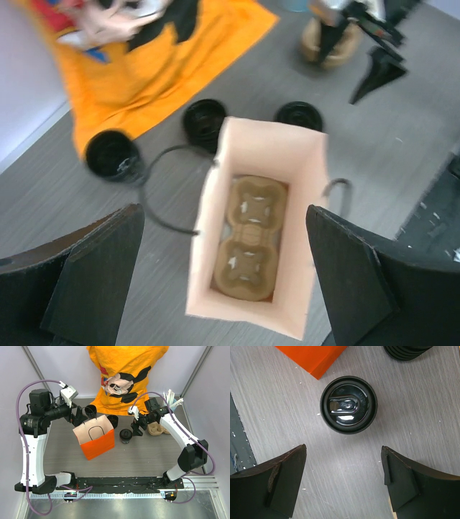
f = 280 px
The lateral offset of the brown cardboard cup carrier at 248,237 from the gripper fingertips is 3.8 centimeters to the right.
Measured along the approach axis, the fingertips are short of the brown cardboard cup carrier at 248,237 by 16.0 centimeters.
